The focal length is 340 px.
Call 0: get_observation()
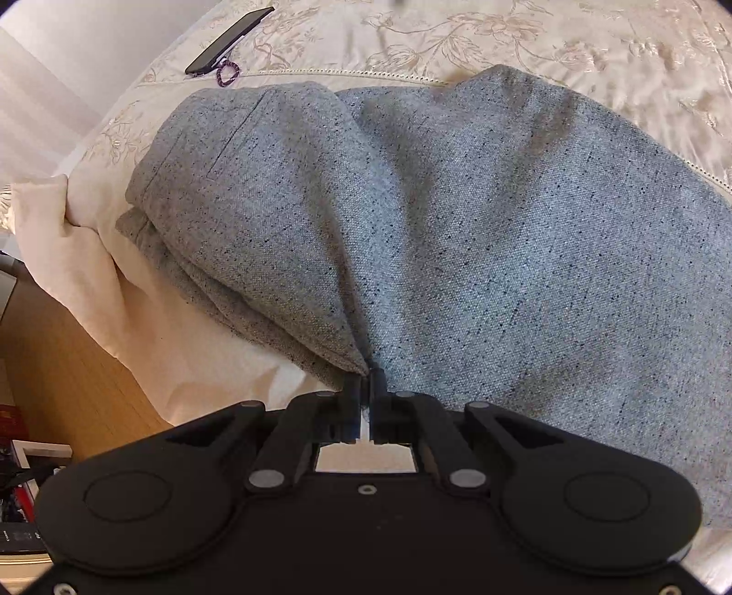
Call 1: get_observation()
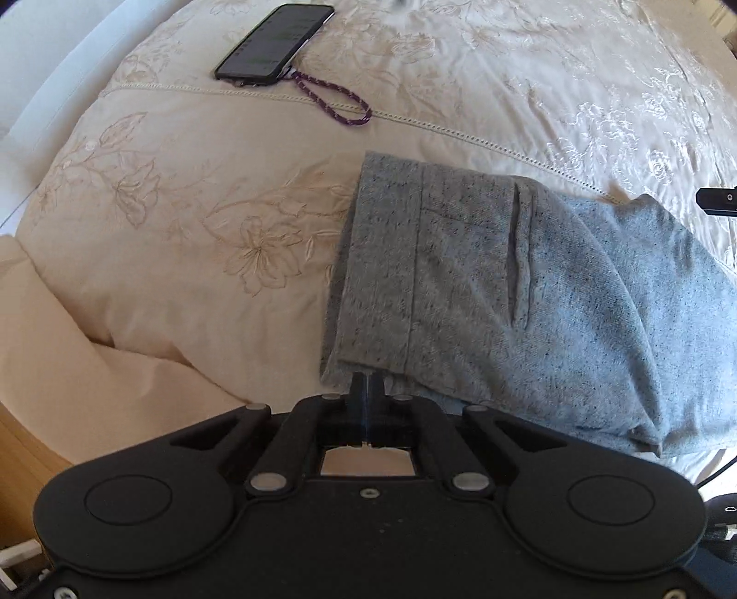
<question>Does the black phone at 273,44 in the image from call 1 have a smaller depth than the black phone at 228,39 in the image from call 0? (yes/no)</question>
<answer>Yes.</answer>
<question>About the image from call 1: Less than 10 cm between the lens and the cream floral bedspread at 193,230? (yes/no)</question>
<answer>No.</answer>
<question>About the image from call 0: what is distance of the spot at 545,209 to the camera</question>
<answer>About 16.2 cm.</answer>
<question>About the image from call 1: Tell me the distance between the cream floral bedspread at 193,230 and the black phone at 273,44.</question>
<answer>About 23.7 cm.</answer>
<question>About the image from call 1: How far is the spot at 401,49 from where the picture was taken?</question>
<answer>About 29.3 cm.</answer>
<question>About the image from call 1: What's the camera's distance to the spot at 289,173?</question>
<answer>About 25.3 cm.</answer>
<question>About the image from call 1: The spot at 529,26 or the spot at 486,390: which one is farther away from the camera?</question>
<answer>The spot at 529,26.</answer>
